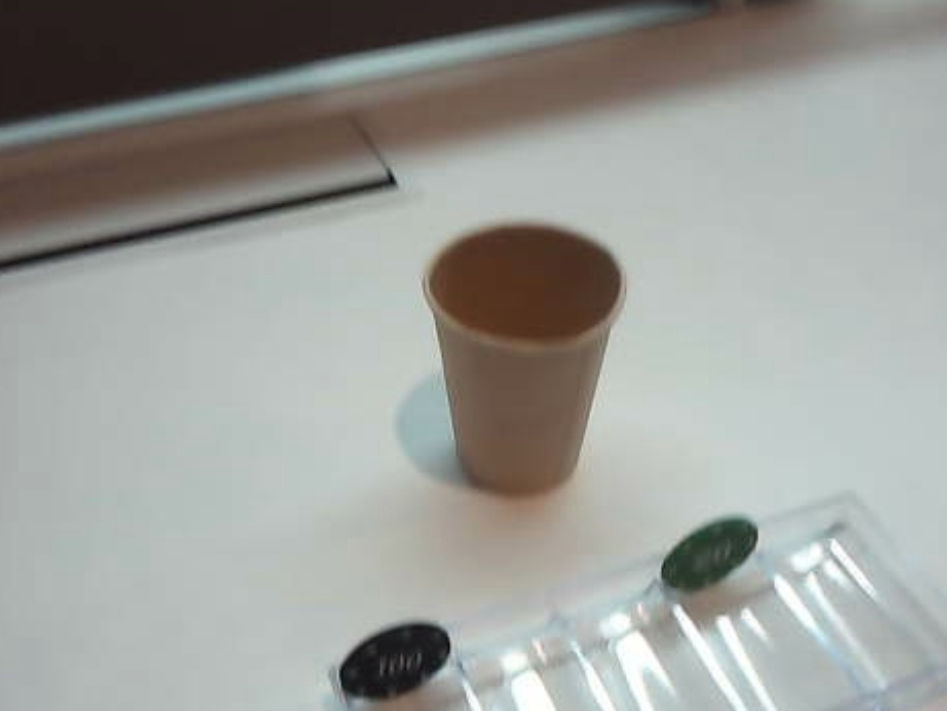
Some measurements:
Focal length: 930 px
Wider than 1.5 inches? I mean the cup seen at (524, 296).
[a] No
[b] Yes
[b]
